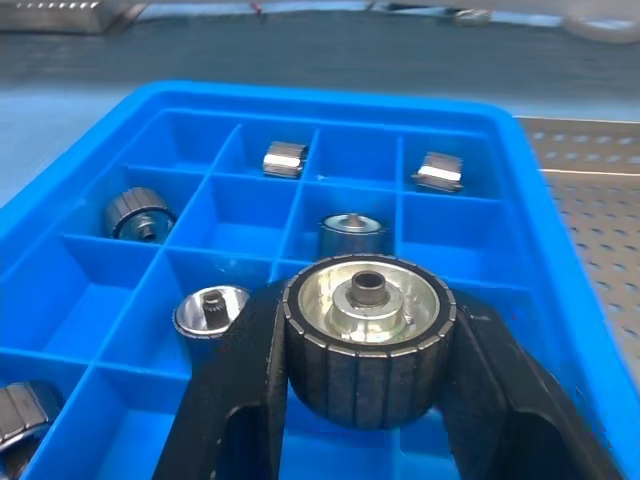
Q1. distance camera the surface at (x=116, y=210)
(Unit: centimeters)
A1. 19.2 centimeters

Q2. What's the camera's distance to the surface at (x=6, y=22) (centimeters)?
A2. 48.0 centimeters

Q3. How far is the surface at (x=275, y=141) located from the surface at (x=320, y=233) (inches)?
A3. 3.2 inches

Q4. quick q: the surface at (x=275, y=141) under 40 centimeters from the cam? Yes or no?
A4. yes

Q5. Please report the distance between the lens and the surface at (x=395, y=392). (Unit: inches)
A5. 2.8 inches

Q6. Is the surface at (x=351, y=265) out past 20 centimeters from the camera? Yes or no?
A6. no

